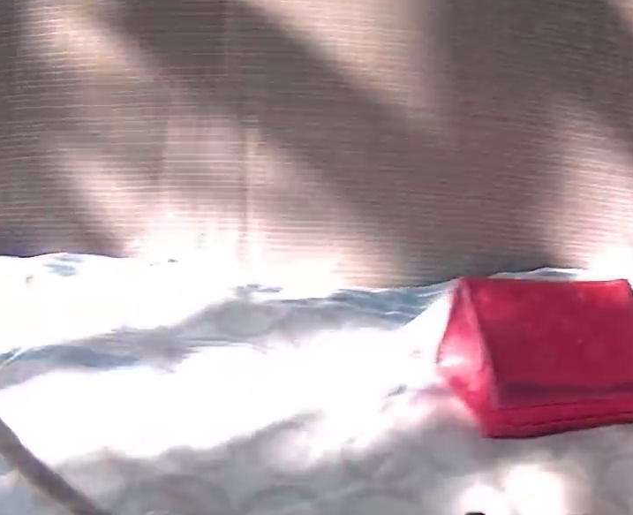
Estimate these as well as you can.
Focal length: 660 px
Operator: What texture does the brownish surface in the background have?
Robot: It has fine, closely spaced horizontal ribs.
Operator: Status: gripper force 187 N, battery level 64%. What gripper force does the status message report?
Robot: The reported gripper force is 187 N.
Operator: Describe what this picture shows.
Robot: A red pouch sits on a rumpled pale sheet in patchy sunlight, in front of a brownish ribbed surface crossed by shadows.
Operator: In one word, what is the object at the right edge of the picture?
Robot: Pouch
Operator: How far away does the red pouch at (553,354) sit from the point where this was shot in inches? Format: JSON
Robot: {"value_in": 10.1}
